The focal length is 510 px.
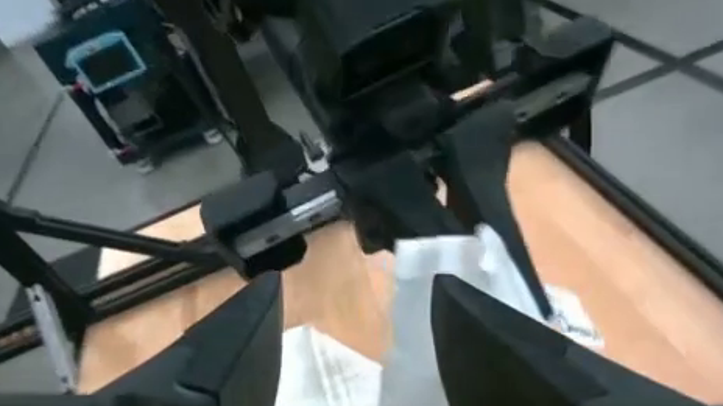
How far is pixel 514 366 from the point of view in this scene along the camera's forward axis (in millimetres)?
73

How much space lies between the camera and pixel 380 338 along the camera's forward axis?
1.893ft

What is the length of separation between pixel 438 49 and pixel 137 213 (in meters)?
2.613

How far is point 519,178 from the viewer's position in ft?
2.303

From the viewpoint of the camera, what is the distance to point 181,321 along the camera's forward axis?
68.5 centimetres

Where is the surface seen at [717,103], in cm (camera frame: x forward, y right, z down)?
(200.2, 132.0, -37.3)

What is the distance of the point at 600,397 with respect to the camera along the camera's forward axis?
0.203 ft

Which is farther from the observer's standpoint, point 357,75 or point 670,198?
point 670,198

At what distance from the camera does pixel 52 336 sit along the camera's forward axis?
66.3cm

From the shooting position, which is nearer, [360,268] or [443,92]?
[443,92]

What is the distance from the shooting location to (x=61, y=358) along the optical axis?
0.663m

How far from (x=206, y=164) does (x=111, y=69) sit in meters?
0.712

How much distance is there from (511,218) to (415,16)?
81mm

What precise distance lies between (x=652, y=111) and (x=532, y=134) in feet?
7.006

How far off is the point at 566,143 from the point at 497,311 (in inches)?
26.55

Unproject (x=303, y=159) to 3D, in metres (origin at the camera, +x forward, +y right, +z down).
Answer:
(0.635, -0.076, -0.055)

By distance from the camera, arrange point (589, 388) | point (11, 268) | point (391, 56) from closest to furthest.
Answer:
point (589, 388), point (391, 56), point (11, 268)

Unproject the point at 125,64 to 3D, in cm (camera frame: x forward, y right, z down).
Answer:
(257.1, -126.1, -74.0)

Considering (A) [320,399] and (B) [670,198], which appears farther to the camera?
(B) [670,198]

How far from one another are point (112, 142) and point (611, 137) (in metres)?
2.573

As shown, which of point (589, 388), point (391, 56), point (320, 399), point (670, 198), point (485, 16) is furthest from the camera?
point (485, 16)

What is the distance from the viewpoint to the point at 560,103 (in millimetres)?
233

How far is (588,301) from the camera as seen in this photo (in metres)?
0.539
